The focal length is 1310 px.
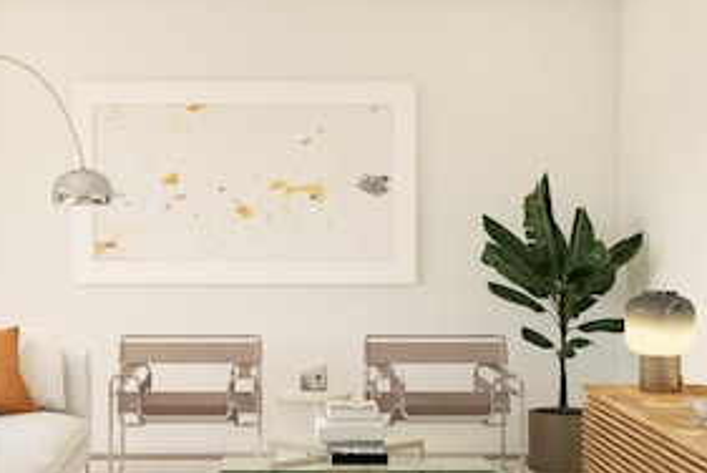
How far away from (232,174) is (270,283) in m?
0.67

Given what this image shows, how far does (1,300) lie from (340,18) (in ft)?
8.52

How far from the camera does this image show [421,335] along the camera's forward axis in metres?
7.78

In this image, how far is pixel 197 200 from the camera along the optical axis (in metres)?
7.66

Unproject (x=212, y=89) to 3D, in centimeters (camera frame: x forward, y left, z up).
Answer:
(766, 83, 86)

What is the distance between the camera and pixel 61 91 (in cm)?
764

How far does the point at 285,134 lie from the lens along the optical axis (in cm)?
770

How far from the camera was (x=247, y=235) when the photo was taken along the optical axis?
7.68m

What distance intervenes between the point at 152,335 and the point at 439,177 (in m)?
1.93

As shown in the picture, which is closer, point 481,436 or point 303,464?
point 303,464

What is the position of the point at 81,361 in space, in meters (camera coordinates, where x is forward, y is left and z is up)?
(6.27, 1.32, -0.60)

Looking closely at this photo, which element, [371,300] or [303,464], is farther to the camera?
[371,300]

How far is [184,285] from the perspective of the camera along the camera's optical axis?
767cm

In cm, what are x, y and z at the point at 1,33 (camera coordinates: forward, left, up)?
(761, 207, 119)

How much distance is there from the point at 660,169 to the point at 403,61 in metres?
1.66

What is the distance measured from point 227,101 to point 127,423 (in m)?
2.02

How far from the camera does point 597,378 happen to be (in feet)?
26.0

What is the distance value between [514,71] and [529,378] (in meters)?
1.82

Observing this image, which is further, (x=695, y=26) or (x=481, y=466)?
(x=695, y=26)

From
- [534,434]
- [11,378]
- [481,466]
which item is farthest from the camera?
[534,434]

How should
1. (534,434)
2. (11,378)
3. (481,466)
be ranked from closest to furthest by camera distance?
1. (481,466)
2. (11,378)
3. (534,434)

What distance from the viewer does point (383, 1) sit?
25.5 ft

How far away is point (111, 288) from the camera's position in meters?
7.65
